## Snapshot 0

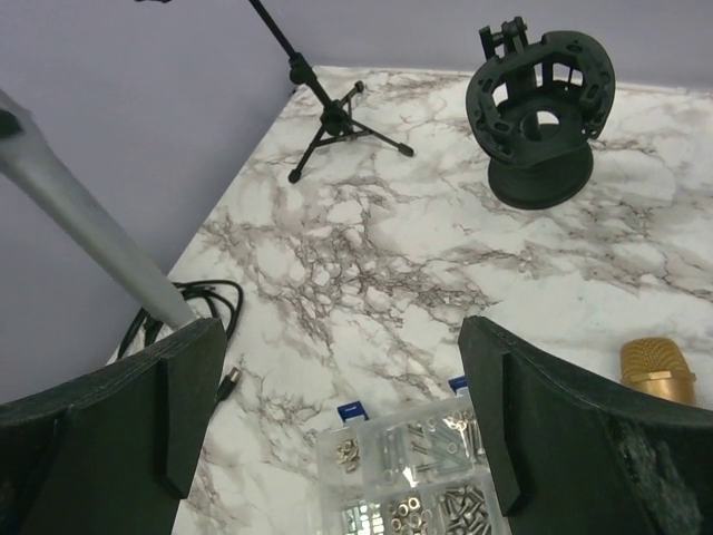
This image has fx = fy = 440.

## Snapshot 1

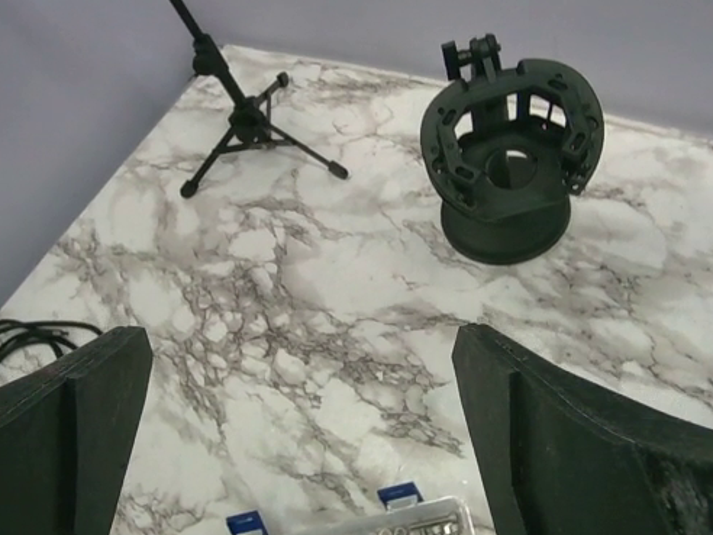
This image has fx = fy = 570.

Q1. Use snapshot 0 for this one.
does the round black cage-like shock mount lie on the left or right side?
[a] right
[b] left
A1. [a] right

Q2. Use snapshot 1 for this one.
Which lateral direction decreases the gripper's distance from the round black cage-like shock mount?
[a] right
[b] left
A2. [a] right

